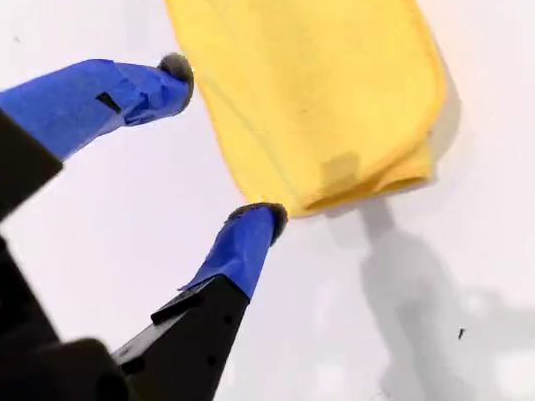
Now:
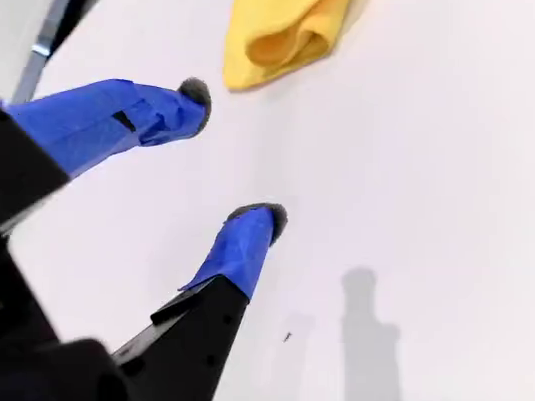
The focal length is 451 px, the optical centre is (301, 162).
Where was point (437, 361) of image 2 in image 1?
out of view
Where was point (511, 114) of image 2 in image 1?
out of view
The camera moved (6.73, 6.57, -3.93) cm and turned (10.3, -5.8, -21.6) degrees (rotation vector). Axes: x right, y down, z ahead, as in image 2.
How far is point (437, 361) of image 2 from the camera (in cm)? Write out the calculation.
Match in image 1: out of view, so can't triangulate
Depth by eye ~ 15.9 cm
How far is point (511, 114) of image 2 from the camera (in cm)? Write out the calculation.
Match in image 1: out of view, so can't triangulate
Depth by eye ~ 16.2 cm
